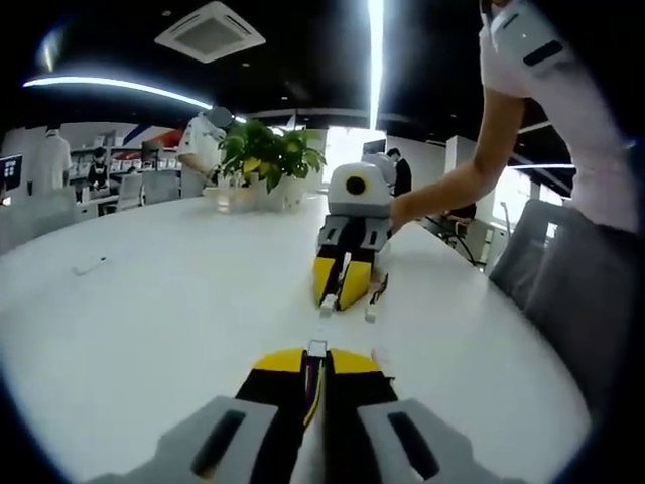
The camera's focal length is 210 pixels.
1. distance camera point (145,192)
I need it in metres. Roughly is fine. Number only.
1.92
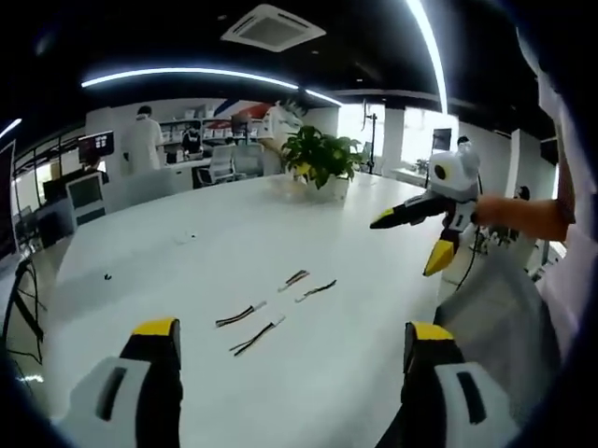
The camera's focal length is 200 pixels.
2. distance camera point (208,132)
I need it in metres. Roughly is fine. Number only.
5.10
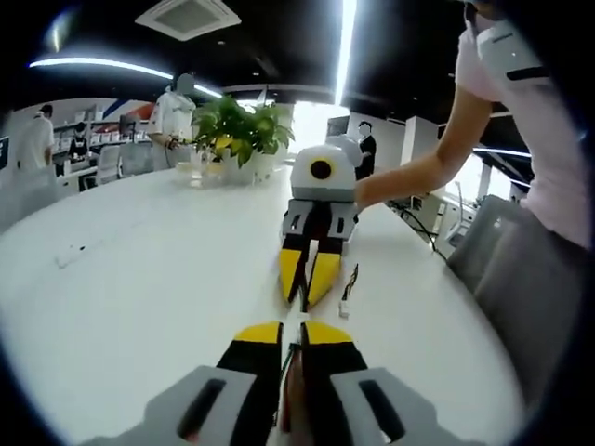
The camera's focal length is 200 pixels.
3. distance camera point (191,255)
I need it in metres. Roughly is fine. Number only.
0.22
